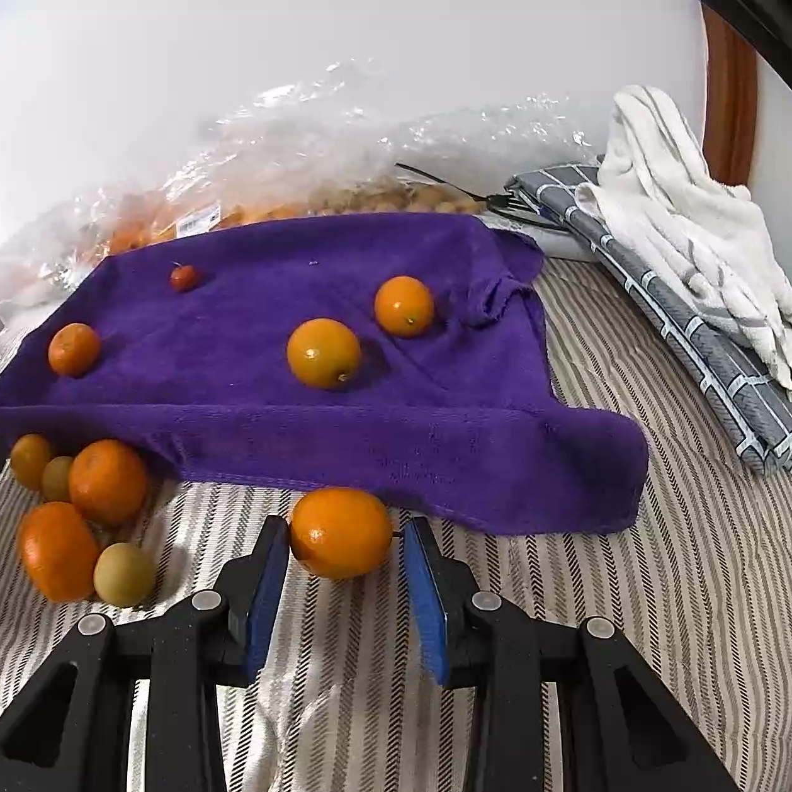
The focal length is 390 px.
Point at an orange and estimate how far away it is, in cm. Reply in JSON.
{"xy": [340, 532], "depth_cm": 10.8}
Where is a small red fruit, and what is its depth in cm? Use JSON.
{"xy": [183, 277], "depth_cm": 27.0}
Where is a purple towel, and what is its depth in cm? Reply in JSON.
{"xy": [275, 384], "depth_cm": 19.0}
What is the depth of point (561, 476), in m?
0.12
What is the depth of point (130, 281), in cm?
29.1
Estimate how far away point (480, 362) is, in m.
0.17
